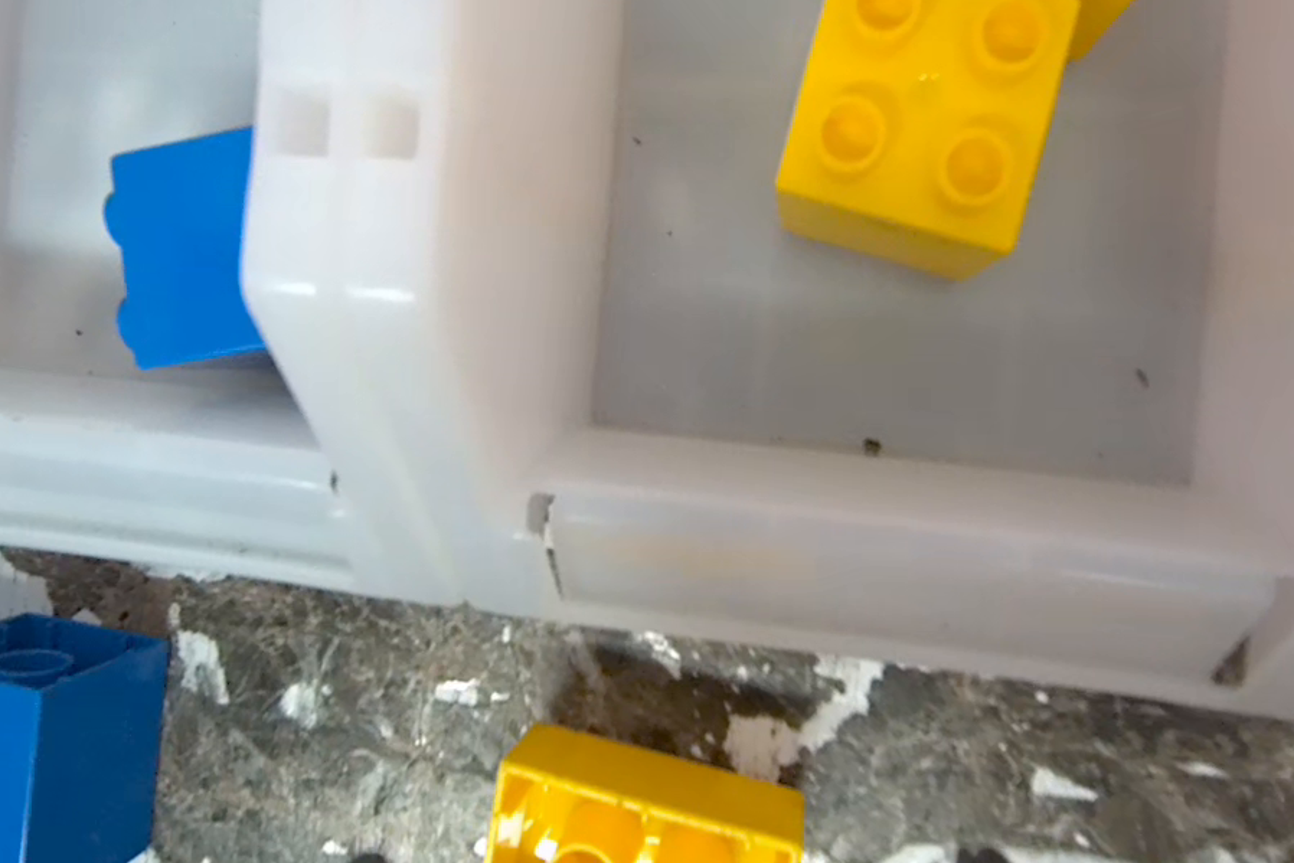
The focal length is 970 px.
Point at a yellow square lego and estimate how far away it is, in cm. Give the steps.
Pixel: (931, 79)
Endpoints: (802, 82), (1044, 144)
Span in pixels = sqrt((1044 - 802)^2 + (144 - 82)^2) = 250 px
Real span ≈ 3.1 cm
Distance from the camera = focal length * real span / span in pixels = 970 * 3.1 / 250 = 12.0 cm
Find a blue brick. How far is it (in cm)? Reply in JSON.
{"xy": [9, 794], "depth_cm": 15.5}
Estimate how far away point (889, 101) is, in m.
0.126
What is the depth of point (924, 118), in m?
0.125
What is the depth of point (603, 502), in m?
0.126
